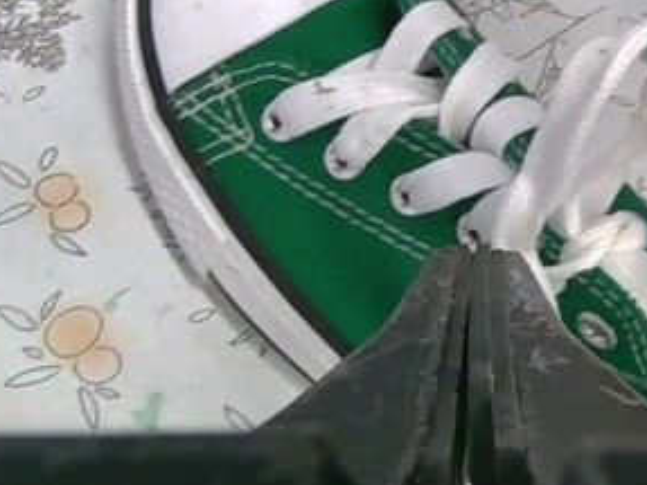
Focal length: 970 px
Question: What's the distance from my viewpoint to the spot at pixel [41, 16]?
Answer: The camera is 0.272 metres from the spot at pixel [41, 16].

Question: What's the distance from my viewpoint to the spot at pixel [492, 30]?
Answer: The camera is 0.290 metres from the spot at pixel [492, 30].

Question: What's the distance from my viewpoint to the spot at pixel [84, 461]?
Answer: The camera is 0.035 metres from the spot at pixel [84, 461].

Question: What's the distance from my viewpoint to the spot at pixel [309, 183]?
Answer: The camera is 0.222 metres from the spot at pixel [309, 183].

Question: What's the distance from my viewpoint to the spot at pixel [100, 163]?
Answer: The camera is 0.257 metres from the spot at pixel [100, 163].

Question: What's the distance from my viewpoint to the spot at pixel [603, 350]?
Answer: The camera is 0.191 metres from the spot at pixel [603, 350].

